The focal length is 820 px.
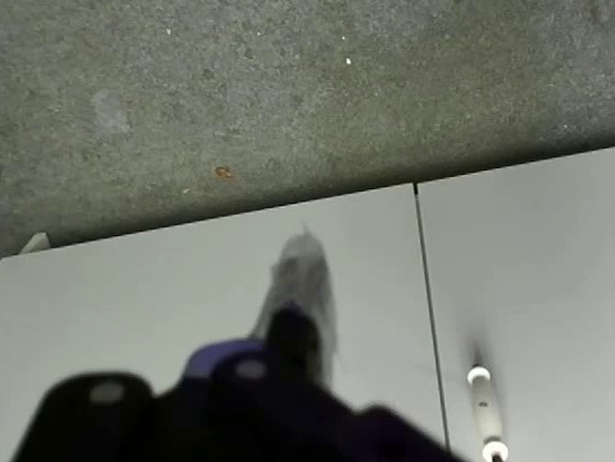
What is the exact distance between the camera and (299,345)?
13.1 centimetres

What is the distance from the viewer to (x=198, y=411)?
0.117 metres

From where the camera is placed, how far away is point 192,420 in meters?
0.116

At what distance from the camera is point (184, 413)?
0.384ft
